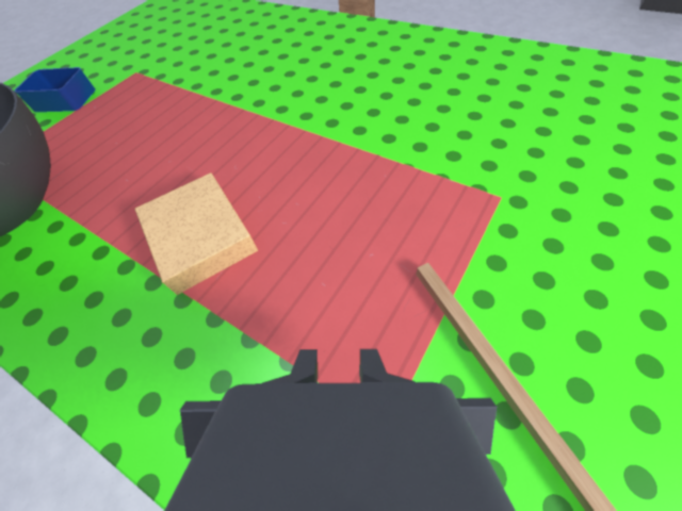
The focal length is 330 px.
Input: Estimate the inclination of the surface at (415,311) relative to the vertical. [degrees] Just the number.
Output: 90
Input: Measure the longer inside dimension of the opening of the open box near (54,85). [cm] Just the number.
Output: 6.3
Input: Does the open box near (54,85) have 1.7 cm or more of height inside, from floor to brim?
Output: Yes.
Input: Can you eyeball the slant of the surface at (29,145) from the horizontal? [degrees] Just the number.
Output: 80
